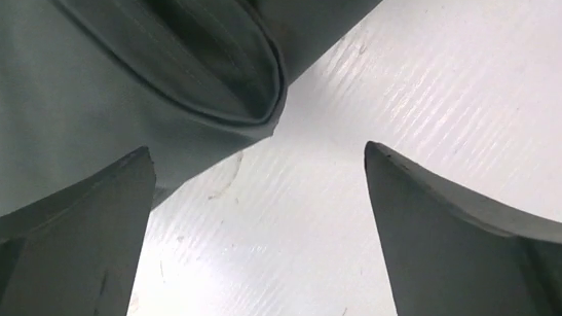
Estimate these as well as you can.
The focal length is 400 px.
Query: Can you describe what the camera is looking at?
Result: A piece of dark grey-green fabric covers the upper left of a pale, shiny surface with some faint marks on it. Two dark gripper fingers reach in from the lower left and lower right corners.
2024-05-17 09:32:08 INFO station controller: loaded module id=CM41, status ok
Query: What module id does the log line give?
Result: CM41
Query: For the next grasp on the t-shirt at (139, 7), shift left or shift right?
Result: left
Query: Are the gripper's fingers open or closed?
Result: Open
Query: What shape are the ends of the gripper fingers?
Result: Tapered to a point
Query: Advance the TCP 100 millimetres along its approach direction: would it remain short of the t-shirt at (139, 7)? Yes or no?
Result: No.
